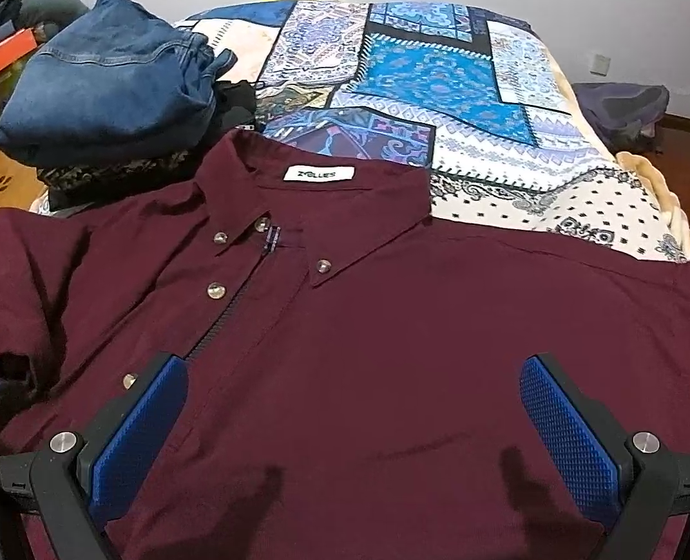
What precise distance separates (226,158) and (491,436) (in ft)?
0.916

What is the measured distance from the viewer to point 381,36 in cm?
59.6

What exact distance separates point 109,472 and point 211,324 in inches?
7.68

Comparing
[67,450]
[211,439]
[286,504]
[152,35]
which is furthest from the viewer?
[152,35]

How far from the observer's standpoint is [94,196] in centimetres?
41.1

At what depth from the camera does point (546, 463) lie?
0.506ft

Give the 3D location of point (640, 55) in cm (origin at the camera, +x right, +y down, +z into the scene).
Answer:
(129.8, -95.1, 116.8)

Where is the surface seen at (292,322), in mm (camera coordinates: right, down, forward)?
(-34, 28, 255)

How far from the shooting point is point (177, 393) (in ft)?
0.345

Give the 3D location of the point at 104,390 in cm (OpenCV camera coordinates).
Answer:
(-15.5, 7.4, 21.7)

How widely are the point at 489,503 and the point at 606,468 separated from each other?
10.2cm

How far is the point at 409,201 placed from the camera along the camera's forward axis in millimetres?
313

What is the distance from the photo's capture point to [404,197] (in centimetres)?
31.3

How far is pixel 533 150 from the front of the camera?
44.0 cm

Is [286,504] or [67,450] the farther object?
[286,504]

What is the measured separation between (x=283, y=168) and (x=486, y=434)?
0.948ft

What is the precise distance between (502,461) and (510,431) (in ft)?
0.057

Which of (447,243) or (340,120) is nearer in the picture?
(447,243)

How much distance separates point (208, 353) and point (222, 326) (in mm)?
23

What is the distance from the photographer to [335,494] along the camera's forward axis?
16.3 cm

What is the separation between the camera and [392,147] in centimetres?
39.4

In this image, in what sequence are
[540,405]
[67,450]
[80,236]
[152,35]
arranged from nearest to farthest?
[67,450]
[540,405]
[80,236]
[152,35]

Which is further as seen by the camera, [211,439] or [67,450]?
[211,439]
